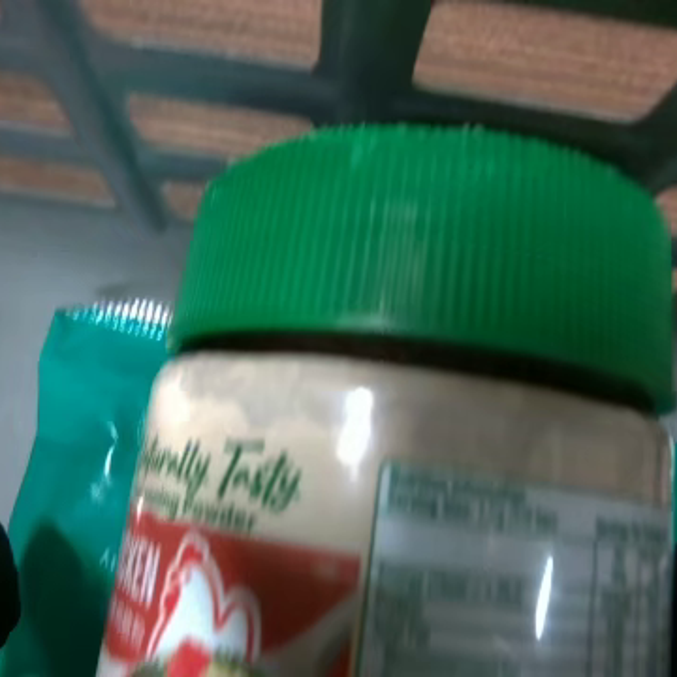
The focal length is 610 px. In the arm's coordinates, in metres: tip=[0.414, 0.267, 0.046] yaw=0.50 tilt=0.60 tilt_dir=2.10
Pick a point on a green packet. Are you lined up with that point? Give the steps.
Green packet: pixel (104, 356)
Where the gripper would land if lowered vertically: (305, 556)
Error right in the image ≈ -0.039 m
Error up in the image ≈ 0.033 m
Image right, in the arm's axes = (cos(yaw), sin(yaw)) = (cos(0.50), sin(0.50)) = (0.878, 0.479)
Image up, in the arm's axes = (-sin(yaw), cos(yaw)) = (-0.479, 0.878)
Move = error right · image right + error up · image up = -0.039 · (0.878, 0.479) + 0.033 · (-0.479, 0.878) = (-0.050, 0.010) m
New position = tip + move = (0.414, 0.267) + (-0.050, 0.010) = (0.364, 0.277) m
Length of the move = √((-0.050)² + 0.010²) = 0.051 m
Lined up (within 0.02 m)? 0.051 ≥ 0.02, so no
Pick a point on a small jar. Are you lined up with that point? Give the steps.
Small jar: pixel (399, 508)
Where the gripper would land if lowered vertically: (305, 556)
Error right in the image ≈ 0.010 m
Error up in the image ≈ 0.013 m
Image right, in the arm's axes = (cos(yaw), sin(yaw)) = (cos(0.50), sin(0.50)) = (0.878, 0.479)
Image up, in the arm's axes = (-sin(yaw), cos(yaw)) = (-0.479, 0.878)
Move = error right · image right + error up · image up = 0.010 · (0.878, 0.479) + 0.013 · (-0.479, 0.878) = (0.003, 0.016) m
New position = tip + move = (0.414, 0.267) + (0.003, 0.016) = (0.417, 0.283) m
Length of the move = √(0.003² + 0.016²) = 0.016 m
Lined up (within 0.02 m)? 0.016 < 0.02, so yes
